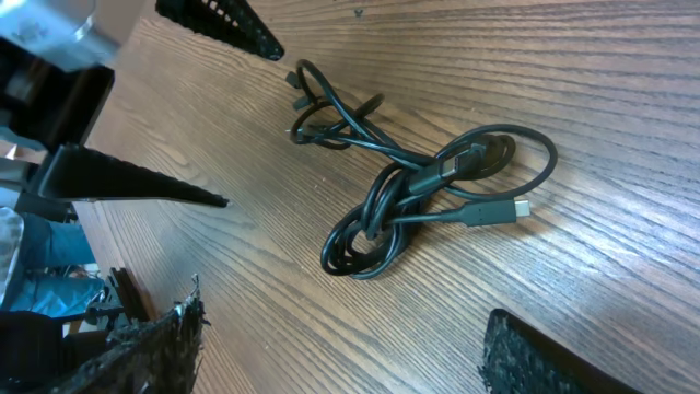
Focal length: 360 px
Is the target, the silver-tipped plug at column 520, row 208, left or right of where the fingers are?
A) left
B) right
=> B)
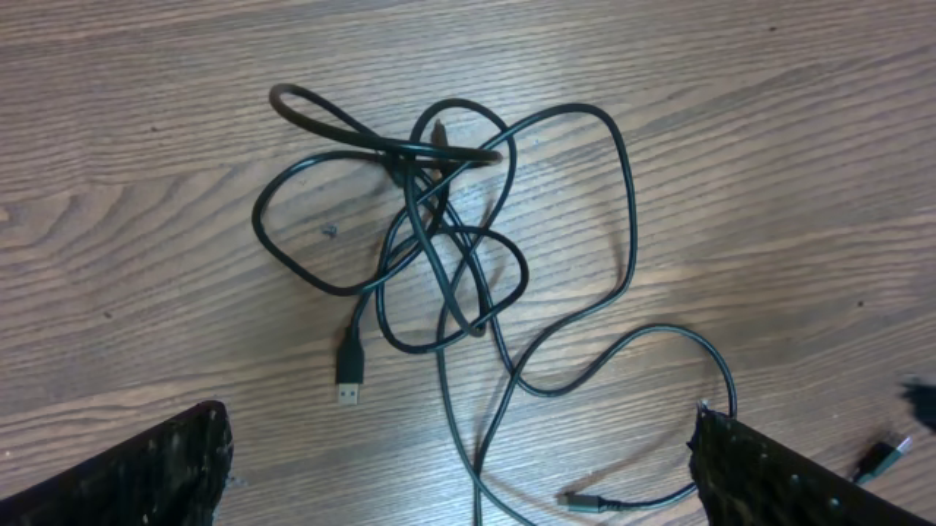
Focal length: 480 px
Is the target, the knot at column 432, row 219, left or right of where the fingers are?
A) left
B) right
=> A)
